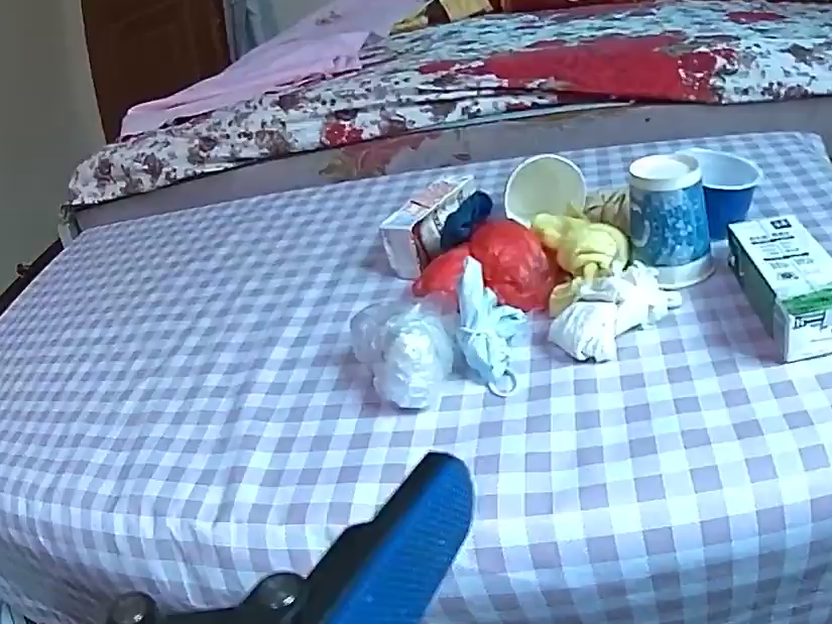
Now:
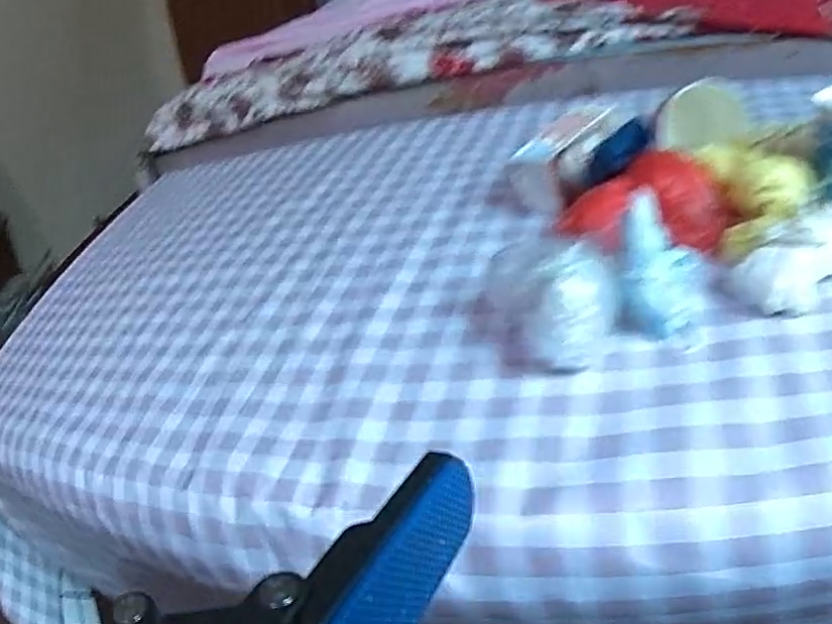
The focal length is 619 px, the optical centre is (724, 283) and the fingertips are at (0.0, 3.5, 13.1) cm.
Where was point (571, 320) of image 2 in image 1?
[413, 368]
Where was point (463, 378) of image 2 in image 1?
[332, 417]
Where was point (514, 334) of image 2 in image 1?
[373, 380]
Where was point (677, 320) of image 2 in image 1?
[499, 367]
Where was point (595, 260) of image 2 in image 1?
[434, 318]
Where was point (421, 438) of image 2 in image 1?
[297, 465]
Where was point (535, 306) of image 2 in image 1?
[384, 357]
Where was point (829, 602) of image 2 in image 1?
[626, 605]
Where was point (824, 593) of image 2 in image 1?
[618, 596]
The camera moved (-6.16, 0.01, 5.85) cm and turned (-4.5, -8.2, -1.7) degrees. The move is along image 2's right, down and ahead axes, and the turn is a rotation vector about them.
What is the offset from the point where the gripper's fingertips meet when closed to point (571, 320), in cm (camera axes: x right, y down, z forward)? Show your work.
Same point in image 1: (413, 368)
Lens distortion: too large to triangulate
Depth ≈ 29.8 cm
Right of the camera ≈ -7.6 cm
Down from the camera ≈ 1.8 cm
Offset = (right, down, depth) - fingertips = (-7.6, 1.8, 29.8) - (0.0, 3.5, 13.1) = (-7.6, -1.7, 16.7) cm
Would closing now pinch that exact spot? no
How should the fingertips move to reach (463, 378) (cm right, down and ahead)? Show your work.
Same point in image 1: (332, 417)
Lens distortion: too large to triangulate
Depth ≈ 30.9 cm
Right of the camera ≈ -14.0 cm
Down from the camera ≈ 5.1 cm
Offset = (right, down, depth) - fingertips = (-14.0, 5.1, 30.9) - (0.0, 3.5, 13.1) = (-14.0, 1.6, 17.8) cm
Would closing now pinch that exact spot? no
